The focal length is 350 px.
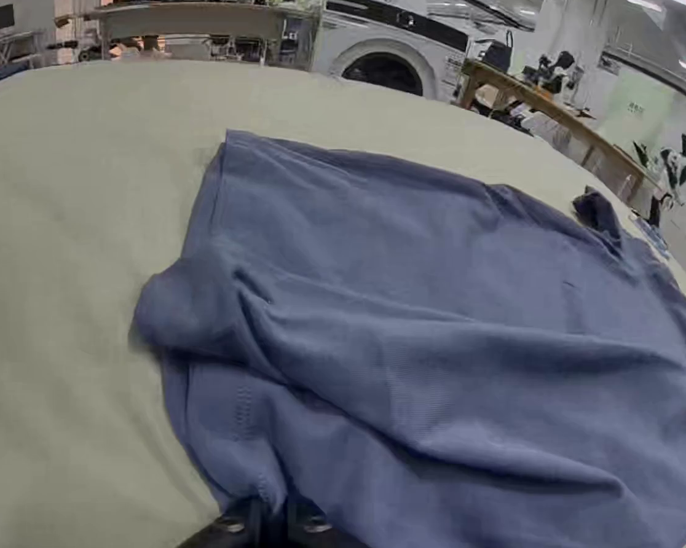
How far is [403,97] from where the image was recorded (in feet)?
2.50

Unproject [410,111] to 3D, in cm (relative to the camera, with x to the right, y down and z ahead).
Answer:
(13.4, -30.4, 61.9)

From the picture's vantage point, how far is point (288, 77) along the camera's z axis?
0.63 m

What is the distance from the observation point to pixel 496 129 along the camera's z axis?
84.8 cm

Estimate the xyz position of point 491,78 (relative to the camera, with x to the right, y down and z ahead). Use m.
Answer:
(0.693, -0.894, 1.381)

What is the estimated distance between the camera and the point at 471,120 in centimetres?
81.3

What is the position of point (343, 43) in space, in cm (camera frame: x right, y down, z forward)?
(4.6, -88.7, 119.1)

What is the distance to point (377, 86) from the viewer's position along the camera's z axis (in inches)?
32.14

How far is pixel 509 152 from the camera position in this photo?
63.8cm

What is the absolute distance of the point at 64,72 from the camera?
48.3cm

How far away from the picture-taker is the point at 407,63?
1.29 meters

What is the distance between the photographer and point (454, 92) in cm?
139.1
